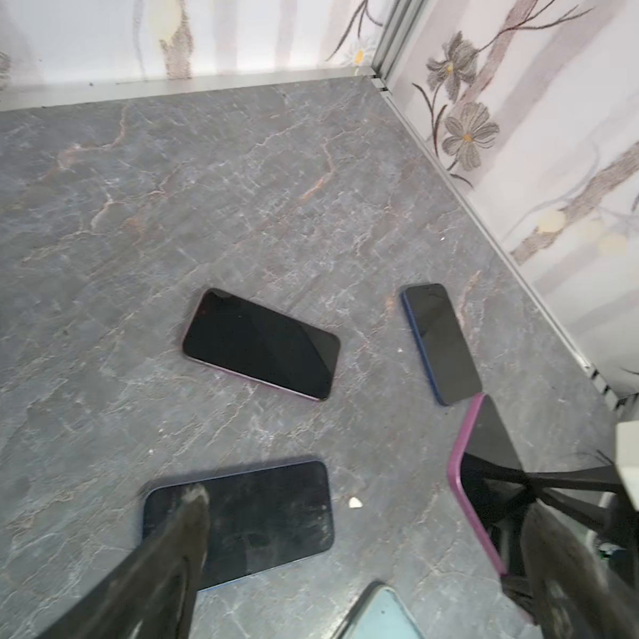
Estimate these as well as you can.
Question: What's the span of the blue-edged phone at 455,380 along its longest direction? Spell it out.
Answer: fourteen centimetres

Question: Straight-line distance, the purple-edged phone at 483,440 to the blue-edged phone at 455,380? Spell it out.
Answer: twenty-one centimetres

